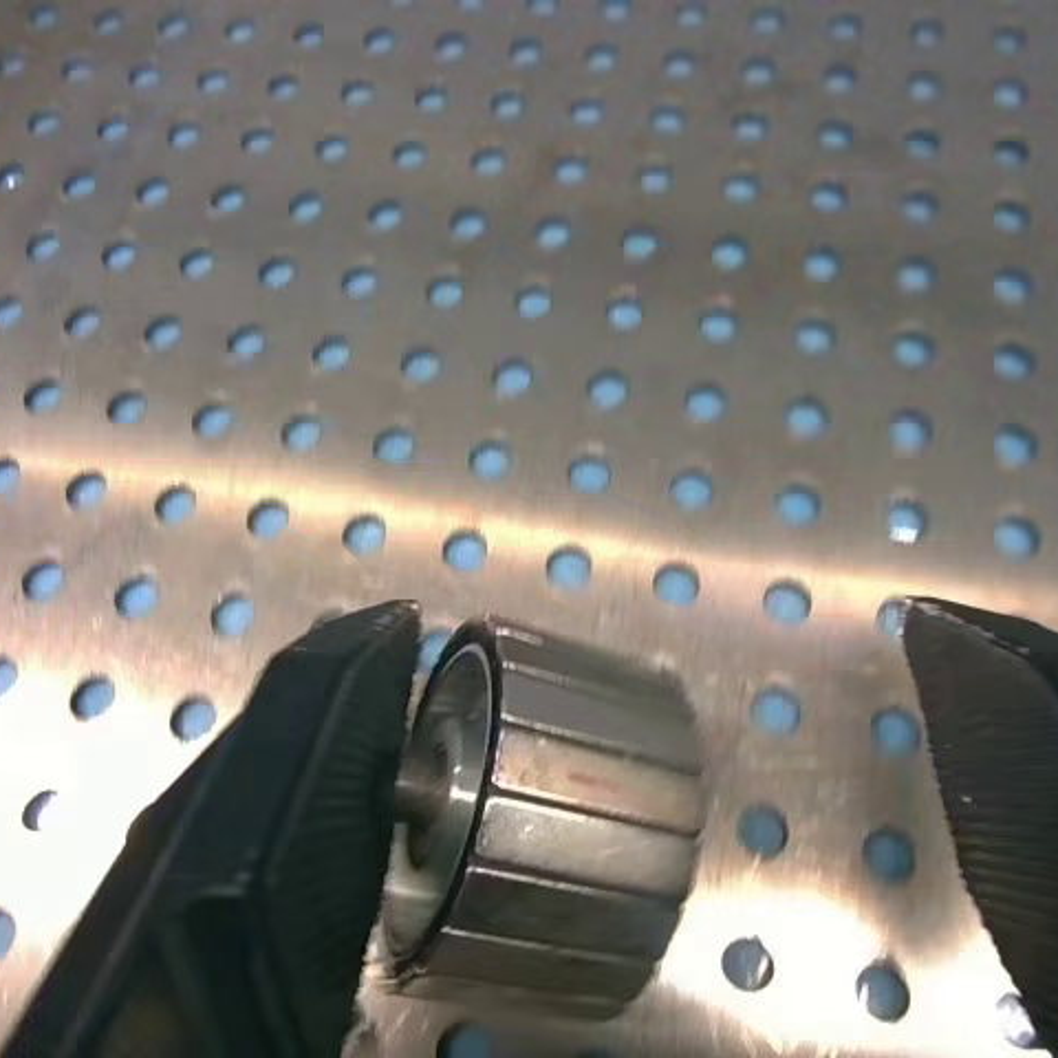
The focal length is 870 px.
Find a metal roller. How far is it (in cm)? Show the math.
Location: (549, 794)
Opposite edges: (512, 993), (582, 645)
Size in the image = √((582 - 512)² + (993 - 645)²) = 355 px
True size ≈ 3.7 cm
Distance = focal length · true size / size in the image = 870 · 3.7 / 355 = 9.1 cm
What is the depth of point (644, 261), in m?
0.15
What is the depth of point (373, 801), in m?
0.08
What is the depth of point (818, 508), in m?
0.13
